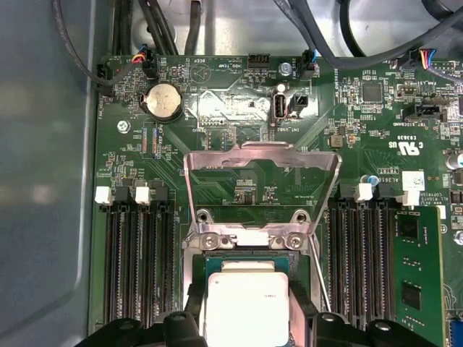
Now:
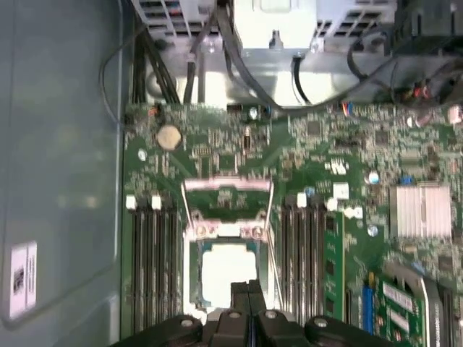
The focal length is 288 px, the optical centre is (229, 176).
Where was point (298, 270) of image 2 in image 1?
[356, 298]
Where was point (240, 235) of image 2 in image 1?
[269, 244]
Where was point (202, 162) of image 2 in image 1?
[212, 138]
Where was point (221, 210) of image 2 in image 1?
[240, 209]
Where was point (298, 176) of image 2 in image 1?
[351, 158]
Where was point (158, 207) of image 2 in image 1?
[146, 202]
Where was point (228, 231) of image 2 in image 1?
[251, 239]
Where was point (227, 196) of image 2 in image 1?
[249, 188]
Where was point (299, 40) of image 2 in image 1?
out of view
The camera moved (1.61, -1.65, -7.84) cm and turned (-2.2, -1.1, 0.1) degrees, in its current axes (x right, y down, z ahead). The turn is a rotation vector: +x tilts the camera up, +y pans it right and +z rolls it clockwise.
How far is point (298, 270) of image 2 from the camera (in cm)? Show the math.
Match in image 1: (356, 298)
Lens distortion: small
Corrected for the turn = (356, 298) rotated by (2.2, 1.1, -0.1) degrees = (361, 286)
Shift in x = 361 − 298 = 63 px
Pixels from centre = 361 − 229 = 132 px
Depth = (focal length × move right − pixels from centre × move ahead) ÷ shift = (288 × 1.61 − 132 × (-7.84)) ÷ 63 = (463.68 − (-1034.88)) ÷ 63 = 1498.56 ÷ 63 = 23.8 cm
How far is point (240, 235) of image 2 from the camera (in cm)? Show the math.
Match in image 1: (269, 244)
Lens distortion: small
Corrected for the turn = (269, 244) rotated by (2.2, 1.1, -0.1) degrees = (274, 233)
Shift in x = 274 − 240 = 34 px
Pixels from centre = 274 − 229 = 45 px
Depth = (focal length × move right − pixels from centre × move ahead) ÷ shift = (288 × 1.61 − 45 × (-7.84)) ÷ 34 = (463.68 − (-352.8)) ÷ 34 = 816.48 ÷ 34 = 24.0 cm
